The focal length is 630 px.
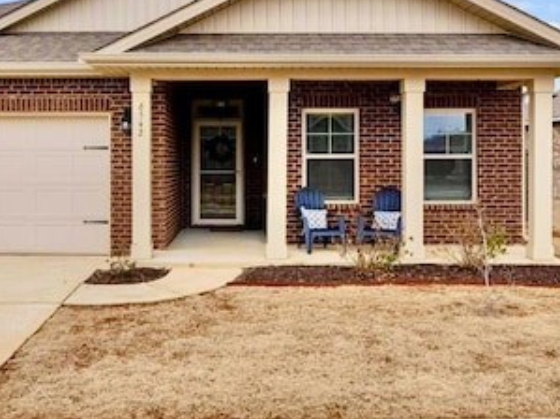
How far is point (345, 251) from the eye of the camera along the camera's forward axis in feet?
32.1

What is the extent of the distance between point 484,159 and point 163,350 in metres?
7.23

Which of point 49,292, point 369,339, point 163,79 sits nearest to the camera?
point 369,339

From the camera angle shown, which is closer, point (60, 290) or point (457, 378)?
point (457, 378)

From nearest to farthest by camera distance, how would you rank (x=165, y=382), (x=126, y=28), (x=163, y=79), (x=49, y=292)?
(x=165, y=382) < (x=49, y=292) < (x=163, y=79) < (x=126, y=28)

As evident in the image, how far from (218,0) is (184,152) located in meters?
3.70

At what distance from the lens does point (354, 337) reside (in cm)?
599

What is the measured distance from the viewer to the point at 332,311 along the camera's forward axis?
6.87m

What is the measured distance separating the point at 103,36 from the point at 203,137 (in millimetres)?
2877

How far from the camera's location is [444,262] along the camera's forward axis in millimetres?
9559

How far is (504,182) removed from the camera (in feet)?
36.1

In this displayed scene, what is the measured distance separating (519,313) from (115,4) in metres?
8.55

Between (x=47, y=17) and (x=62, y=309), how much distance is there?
669cm

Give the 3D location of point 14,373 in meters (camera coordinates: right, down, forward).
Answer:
(-2.08, 1.28, 4.81)

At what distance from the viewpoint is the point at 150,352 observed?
541 centimetres

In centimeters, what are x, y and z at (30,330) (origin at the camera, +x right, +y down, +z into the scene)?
(-240, 117, 592)

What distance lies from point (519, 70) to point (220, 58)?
4.34 metres

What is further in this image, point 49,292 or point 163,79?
point 163,79

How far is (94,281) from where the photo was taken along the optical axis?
7951 mm

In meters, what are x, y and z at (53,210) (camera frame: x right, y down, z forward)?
(-3.61, 0.03, 9.62)

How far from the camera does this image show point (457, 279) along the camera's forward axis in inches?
336

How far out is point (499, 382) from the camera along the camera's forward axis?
16.5 feet

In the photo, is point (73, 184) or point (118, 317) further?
point (73, 184)
